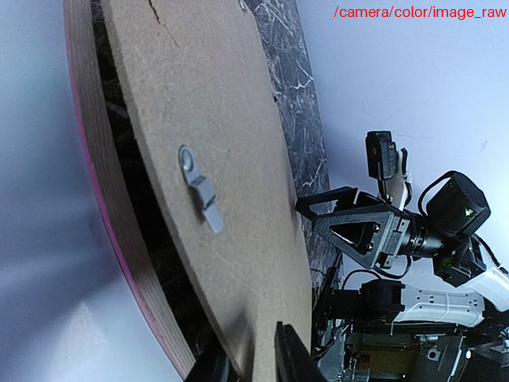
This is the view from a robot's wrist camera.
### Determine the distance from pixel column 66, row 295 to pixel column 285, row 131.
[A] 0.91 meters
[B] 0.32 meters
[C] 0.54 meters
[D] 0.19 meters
B

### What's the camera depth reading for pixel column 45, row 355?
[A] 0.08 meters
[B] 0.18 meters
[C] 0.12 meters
A

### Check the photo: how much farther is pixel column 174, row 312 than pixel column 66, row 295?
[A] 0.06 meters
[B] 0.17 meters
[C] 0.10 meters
A

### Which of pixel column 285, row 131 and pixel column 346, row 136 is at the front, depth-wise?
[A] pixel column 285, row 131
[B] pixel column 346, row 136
A

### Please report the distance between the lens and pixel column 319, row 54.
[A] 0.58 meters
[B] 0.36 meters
A

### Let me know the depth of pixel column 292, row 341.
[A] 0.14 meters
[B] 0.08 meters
B

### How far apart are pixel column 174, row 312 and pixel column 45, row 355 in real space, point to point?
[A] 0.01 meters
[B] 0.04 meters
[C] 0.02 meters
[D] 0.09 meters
D

